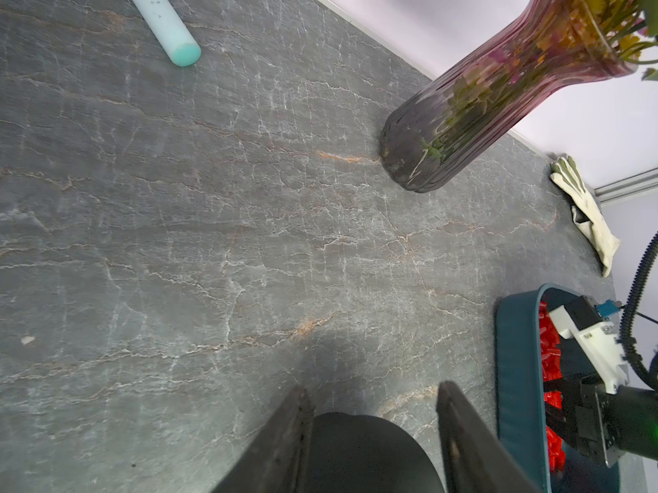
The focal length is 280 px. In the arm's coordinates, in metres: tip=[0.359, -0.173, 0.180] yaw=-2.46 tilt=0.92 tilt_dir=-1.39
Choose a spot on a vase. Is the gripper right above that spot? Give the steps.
Vase: pixel (550, 52)
Spot straight below the gripper: (263, 364)
Error right in the picture ≈ 0.129 m
Error up in the picture ≈ 0.198 m
Picture right, in the arm's axes = (cos(yaw), sin(yaw)) = (cos(-2.46), sin(-2.46)) = (-0.777, -0.630)
Picture up, in the arm's axes = (-sin(yaw), cos(yaw)) = (0.630, -0.777)
Move = error right × picture right + error up × picture up = 0.129 × (-0.777, -0.630) + 0.198 × (0.630, -0.777) = (0.025, -0.235) m
New position = tip + move = (0.359, -0.173) + (0.025, -0.235) = (0.384, -0.408) m
Length of the move = √(0.025² + (-0.235)²) = 0.236 m
Lined up (within 0.02 m)? 0.236 ≥ 0.02, so no
